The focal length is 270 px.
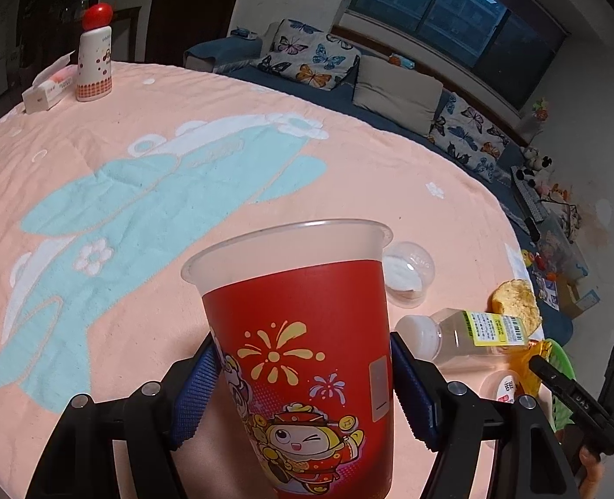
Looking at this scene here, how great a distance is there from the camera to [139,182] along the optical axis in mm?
240

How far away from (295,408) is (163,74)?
2.017ft

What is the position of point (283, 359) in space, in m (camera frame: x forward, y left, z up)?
(0.077, 0.007, -0.033)

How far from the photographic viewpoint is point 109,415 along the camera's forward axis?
0.186ft

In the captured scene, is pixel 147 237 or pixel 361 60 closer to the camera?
pixel 147 237

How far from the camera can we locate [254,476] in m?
0.12

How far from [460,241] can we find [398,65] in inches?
69.72

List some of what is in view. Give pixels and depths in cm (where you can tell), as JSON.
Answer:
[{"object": "small box", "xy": [48, 90]}, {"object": "red cap", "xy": [97, 16]}, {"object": "red paper cup", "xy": [303, 363], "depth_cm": 7.6}]

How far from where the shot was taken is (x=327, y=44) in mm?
1388

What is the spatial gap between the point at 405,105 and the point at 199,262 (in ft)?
6.21

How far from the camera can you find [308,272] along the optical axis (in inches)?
3.14

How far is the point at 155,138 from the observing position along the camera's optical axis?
11.36 inches

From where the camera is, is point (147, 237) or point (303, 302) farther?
point (147, 237)

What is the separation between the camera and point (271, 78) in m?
1.38

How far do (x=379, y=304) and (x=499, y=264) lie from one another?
40.4 cm

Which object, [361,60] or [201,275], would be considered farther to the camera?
[361,60]

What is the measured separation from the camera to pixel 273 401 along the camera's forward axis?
0.08m

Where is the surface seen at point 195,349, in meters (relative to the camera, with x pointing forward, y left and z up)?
(0.166, 0.078, -0.068)
